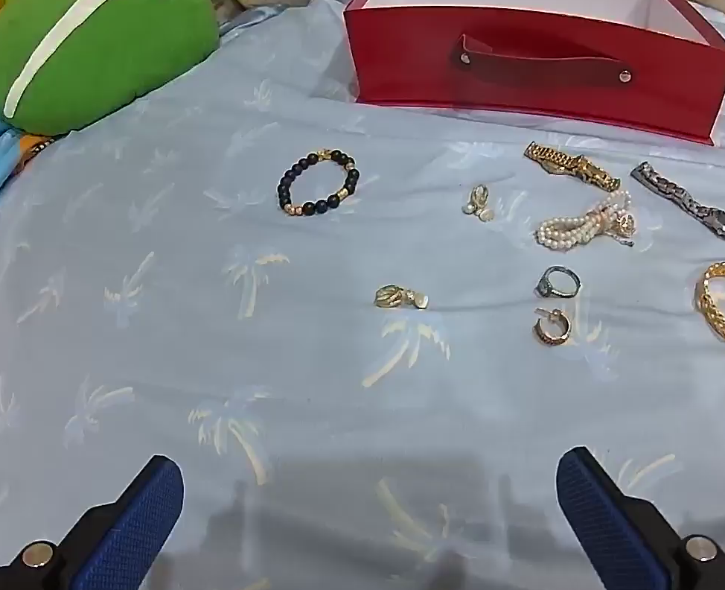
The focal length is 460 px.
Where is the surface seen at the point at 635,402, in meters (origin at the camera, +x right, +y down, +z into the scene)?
(0.123, 0.047, 0.176)

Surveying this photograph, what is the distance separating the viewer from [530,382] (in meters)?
0.19

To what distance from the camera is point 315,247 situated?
0.27 meters

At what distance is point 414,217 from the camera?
0.27 meters

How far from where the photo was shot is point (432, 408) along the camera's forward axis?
19.1cm

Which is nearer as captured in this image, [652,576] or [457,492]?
[652,576]

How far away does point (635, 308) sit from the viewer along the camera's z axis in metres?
0.21

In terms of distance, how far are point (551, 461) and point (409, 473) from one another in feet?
0.19

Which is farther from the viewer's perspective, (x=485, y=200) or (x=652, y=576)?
(x=485, y=200)

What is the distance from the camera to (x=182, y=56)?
20.84 inches

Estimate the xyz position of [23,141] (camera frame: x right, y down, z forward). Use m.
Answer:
(-0.439, -0.207, 0.452)

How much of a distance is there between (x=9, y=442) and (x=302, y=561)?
0.642 ft

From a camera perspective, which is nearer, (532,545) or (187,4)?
(532,545)

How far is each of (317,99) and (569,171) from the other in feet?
0.77

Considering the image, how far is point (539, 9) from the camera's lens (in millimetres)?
439

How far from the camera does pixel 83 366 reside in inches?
9.16

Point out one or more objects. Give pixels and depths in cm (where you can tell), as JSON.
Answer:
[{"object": "gold watch", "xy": [571, 166], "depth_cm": 28.0}, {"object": "pale blue sheet", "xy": [82, 358], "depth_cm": 23.7}, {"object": "silver watch", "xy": [694, 205], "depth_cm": 24.8}, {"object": "pearl bracelet", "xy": [585, 223]}, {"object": "dark beaded bracelet", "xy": [318, 182]}, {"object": "silver ring", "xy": [557, 281]}]

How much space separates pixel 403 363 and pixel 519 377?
5.4 centimetres
